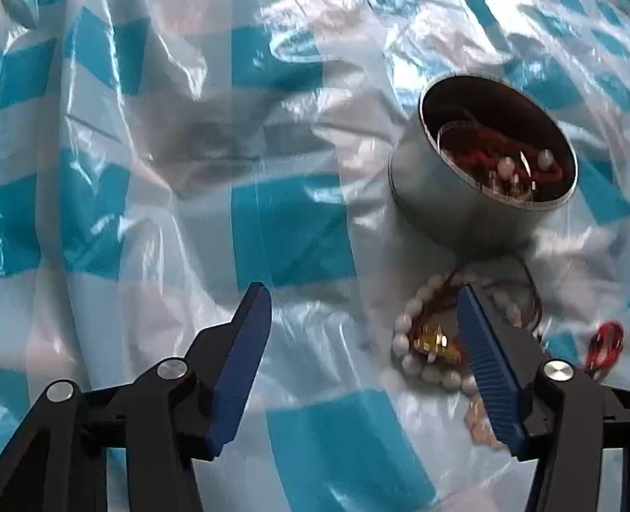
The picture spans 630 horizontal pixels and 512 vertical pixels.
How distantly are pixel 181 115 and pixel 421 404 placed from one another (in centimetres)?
18.3

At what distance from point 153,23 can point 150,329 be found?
0.180 m

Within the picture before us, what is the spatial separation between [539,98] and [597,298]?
6.73 inches

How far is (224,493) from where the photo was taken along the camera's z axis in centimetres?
12.3

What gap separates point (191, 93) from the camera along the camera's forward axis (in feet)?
0.652

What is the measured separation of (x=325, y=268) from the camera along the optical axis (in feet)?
0.622

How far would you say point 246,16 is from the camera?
230mm

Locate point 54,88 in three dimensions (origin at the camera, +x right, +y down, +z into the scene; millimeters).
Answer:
(-159, -90, 190)

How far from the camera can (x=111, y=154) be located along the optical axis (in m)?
0.172

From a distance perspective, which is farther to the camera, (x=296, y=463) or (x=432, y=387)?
(x=432, y=387)

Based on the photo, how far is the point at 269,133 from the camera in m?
0.208

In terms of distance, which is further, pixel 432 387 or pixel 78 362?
pixel 432 387

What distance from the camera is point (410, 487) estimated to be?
0.445 ft

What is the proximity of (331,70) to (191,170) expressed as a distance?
0.105 m

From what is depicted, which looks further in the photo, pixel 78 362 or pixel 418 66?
pixel 418 66

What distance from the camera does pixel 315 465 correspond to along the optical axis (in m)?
0.143

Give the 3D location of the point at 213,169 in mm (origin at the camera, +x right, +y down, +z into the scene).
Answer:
(-53, -43, 199)
